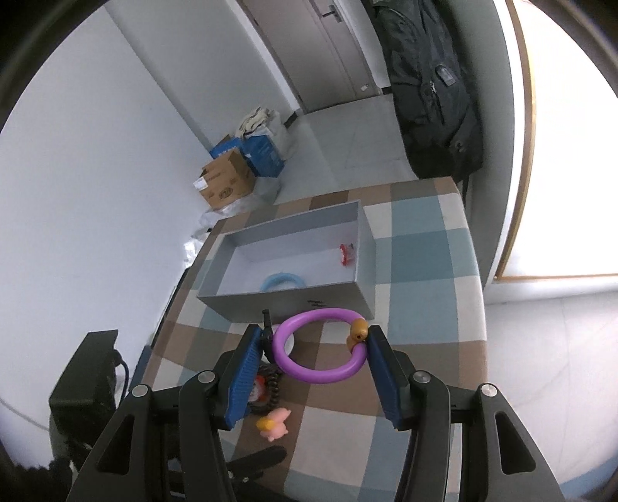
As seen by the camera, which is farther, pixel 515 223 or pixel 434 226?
pixel 515 223

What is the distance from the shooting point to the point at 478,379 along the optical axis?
0.137 meters

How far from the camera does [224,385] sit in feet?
0.230

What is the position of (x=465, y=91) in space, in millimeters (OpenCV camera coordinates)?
(255, -301, 259)

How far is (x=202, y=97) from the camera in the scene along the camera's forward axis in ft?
3.741

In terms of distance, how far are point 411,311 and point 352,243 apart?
0.338 feet

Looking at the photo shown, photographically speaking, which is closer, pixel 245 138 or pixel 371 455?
pixel 371 455

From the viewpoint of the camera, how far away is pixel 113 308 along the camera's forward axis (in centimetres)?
74.6

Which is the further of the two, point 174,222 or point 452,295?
point 174,222

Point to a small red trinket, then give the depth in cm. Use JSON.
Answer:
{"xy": [347, 254], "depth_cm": 25.7}

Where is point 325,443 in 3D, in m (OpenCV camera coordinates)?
(0.008, 0.144, 0.157)

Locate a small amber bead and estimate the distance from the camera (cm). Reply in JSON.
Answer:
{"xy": [359, 330], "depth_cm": 11.0}

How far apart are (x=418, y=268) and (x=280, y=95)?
8.261 ft

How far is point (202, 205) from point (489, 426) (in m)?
1.414

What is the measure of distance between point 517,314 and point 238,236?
2.297 ft

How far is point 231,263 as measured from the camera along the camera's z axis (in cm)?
29.8

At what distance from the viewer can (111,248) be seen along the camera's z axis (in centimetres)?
74.9

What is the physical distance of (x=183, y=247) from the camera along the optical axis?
1108 millimetres

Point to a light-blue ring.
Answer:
(282, 278)

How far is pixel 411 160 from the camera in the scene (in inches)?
18.53
